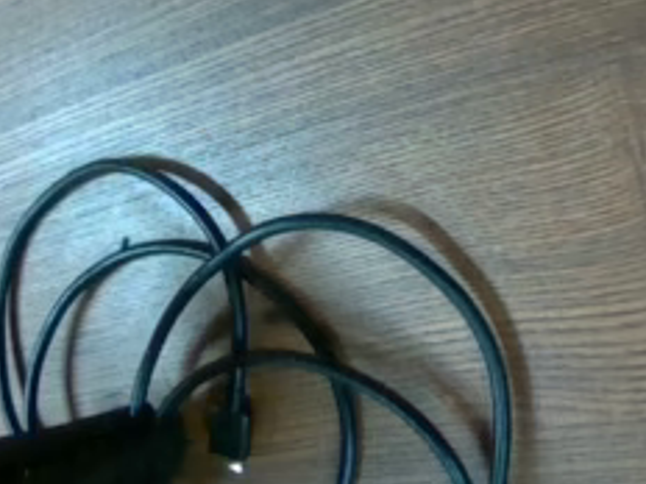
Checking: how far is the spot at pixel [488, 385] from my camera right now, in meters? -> 0.294 meters
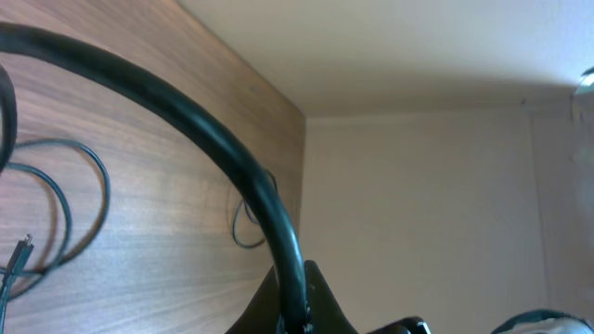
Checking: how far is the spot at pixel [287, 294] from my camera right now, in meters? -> 0.068 meters
